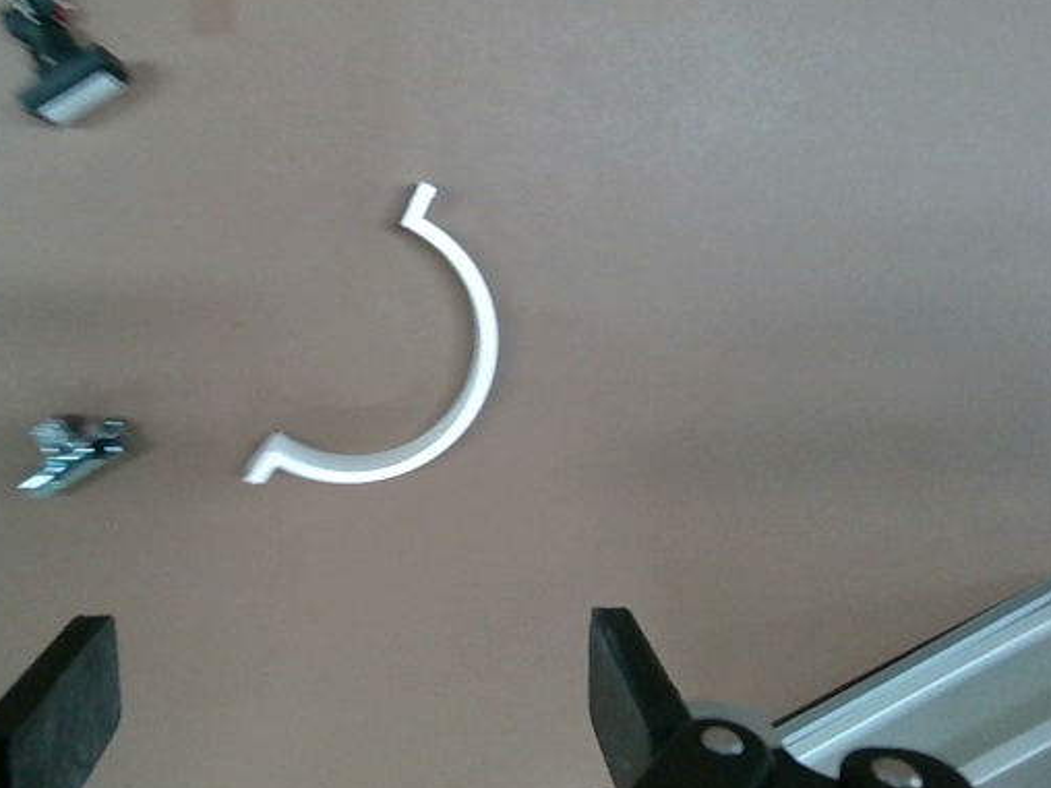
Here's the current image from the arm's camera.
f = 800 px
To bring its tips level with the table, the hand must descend 0.304m.
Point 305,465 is 0.018m above the table.
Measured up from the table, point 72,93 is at 0.028m.
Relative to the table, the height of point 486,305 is 0.020m.
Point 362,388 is 0.000m above the table.
